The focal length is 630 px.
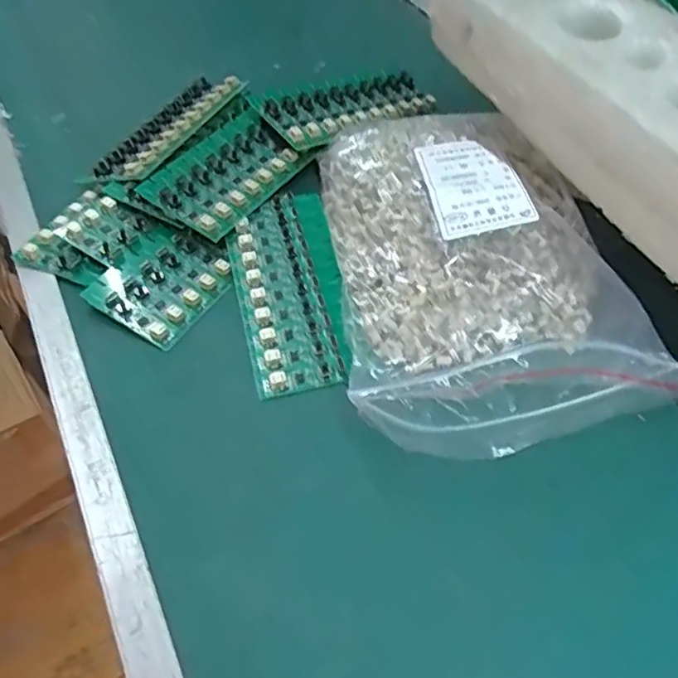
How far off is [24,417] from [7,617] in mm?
516

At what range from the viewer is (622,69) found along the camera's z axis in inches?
11.04

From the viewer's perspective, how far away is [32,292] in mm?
366

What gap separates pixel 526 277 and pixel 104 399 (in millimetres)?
235

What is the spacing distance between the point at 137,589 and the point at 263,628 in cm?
5.5

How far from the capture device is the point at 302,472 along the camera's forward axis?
29.9 centimetres

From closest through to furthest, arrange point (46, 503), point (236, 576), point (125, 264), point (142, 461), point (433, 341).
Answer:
point (236, 576)
point (142, 461)
point (433, 341)
point (125, 264)
point (46, 503)

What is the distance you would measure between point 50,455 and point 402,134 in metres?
0.763

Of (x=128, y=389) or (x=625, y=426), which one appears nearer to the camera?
(x=625, y=426)

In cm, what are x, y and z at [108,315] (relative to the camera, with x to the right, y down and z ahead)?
(-12.9, -1.3, 35.3)

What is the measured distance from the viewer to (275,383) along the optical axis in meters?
0.322

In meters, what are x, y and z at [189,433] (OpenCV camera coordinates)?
(-0.074, 0.047, 0.313)

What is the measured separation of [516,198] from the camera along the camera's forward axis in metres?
0.341

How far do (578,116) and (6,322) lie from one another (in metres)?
0.766

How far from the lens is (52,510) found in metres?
1.064

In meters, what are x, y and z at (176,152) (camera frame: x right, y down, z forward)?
(-0.108, -0.124, 0.421)

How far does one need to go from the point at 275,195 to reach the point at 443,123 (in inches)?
4.66

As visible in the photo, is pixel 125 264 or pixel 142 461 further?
pixel 125 264

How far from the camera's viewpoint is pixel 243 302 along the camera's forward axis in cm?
35.0

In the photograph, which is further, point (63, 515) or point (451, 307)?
point (63, 515)

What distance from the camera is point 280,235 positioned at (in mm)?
382

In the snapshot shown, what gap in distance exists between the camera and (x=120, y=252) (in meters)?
0.374

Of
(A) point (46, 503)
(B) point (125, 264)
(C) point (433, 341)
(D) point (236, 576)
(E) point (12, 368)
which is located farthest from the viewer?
(A) point (46, 503)
